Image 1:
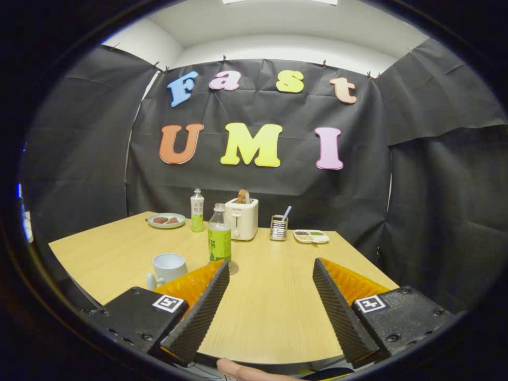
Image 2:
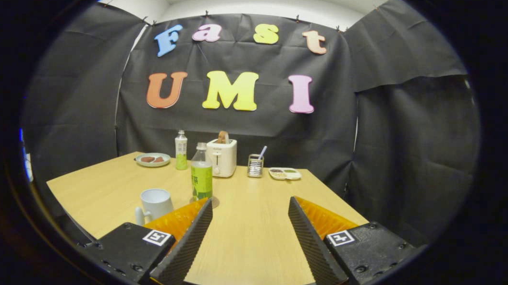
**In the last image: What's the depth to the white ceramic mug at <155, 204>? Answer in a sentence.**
The depth is 0.250m.

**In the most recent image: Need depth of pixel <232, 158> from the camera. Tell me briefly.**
Roughly 0.696m from the viewpoint.

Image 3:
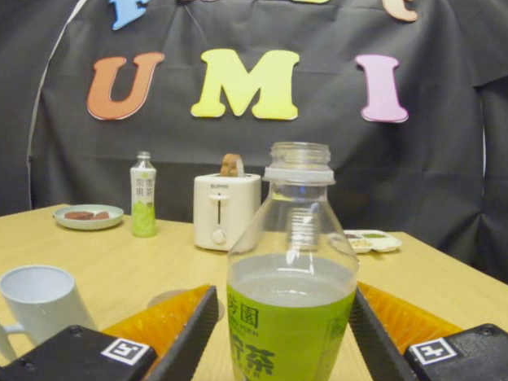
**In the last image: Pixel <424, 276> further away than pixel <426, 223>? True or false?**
False

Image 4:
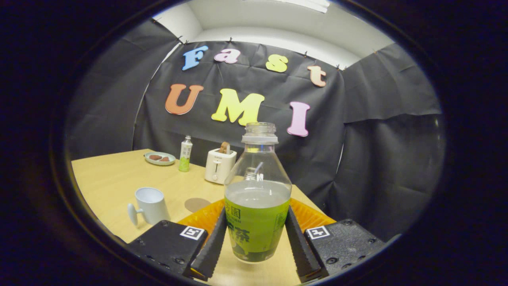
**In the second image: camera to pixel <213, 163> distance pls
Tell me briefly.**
Looks like 0.667m.

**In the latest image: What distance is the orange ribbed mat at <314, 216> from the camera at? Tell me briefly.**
0.086m from the camera.

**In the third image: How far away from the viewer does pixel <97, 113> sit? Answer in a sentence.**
It's about 0.856m away.

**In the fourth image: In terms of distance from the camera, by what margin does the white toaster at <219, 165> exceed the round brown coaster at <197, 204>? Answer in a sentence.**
It's 0.226m farther away.

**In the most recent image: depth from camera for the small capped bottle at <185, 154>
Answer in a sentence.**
The depth is 0.616m.

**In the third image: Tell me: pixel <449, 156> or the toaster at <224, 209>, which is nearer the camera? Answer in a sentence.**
The toaster at <224, 209> is closer.

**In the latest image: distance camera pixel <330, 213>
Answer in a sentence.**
I'd estimate 0.754m.

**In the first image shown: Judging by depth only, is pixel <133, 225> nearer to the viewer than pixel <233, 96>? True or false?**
True

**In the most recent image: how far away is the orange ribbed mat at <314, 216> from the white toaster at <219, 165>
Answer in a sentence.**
I'd say 0.541m.

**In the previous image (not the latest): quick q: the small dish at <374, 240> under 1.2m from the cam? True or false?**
True

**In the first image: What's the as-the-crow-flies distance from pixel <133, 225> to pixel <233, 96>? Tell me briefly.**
Estimated: 1.085m.

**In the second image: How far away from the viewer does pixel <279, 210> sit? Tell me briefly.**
Roughly 0.431m from the viewpoint.

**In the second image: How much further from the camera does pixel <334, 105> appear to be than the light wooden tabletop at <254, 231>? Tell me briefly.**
Approximately 0.620m.

